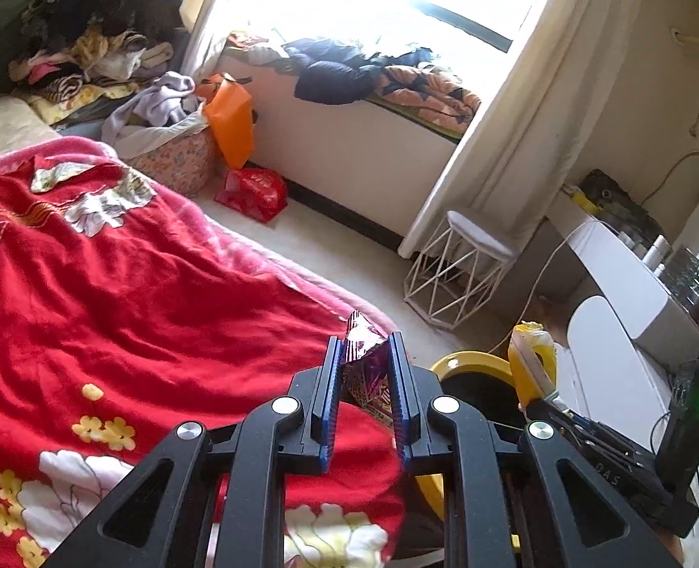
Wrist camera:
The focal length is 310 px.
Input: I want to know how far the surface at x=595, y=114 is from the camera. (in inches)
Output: 34.9
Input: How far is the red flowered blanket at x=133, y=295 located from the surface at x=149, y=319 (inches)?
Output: 1.2
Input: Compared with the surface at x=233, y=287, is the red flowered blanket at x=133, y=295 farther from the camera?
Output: No.
